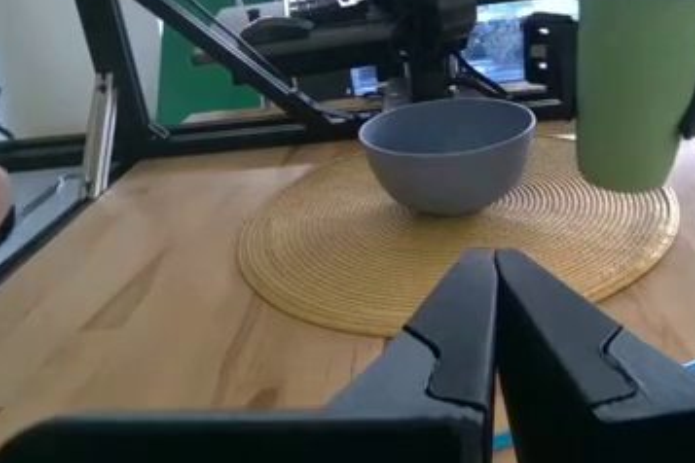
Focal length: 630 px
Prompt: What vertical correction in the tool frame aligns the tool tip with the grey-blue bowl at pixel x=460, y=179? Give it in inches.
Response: It's 4.7 inches down in the gripper's frame.

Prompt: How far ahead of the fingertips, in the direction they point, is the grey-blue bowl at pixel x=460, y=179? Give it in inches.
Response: That'd be 13.5 inches.

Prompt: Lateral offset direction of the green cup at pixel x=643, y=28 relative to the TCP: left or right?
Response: That's right.

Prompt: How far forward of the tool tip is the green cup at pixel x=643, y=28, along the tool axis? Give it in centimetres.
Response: Still 27.4 centimetres.

